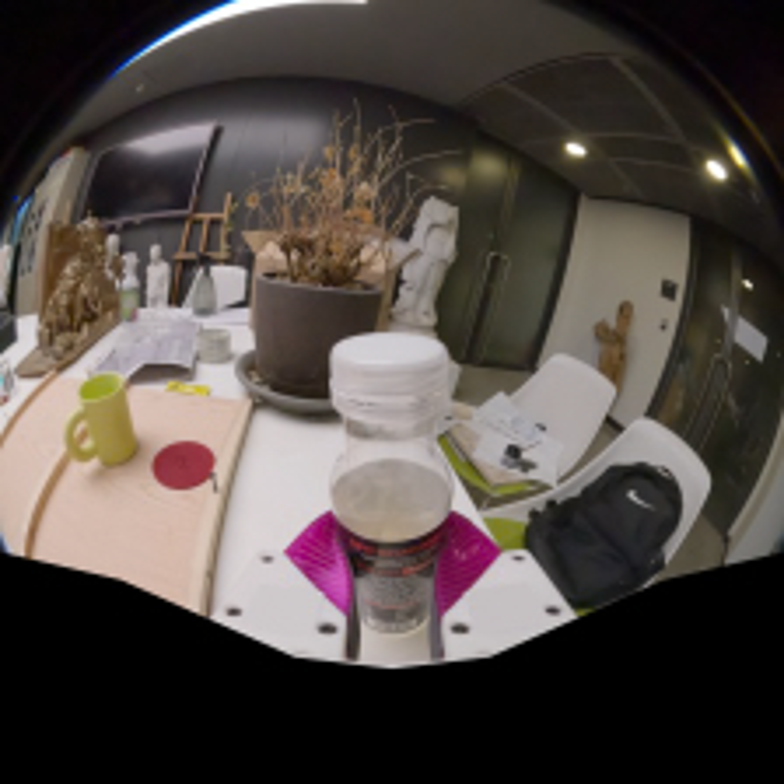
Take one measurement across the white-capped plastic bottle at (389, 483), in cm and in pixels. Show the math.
Real span ~ 4.0 cm
Endpoints: (334, 483), (449, 483)
Span in the image = 449 - 334 = 115 px
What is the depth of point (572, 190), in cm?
280.5
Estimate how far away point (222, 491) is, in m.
0.276
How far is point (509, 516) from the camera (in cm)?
77.9
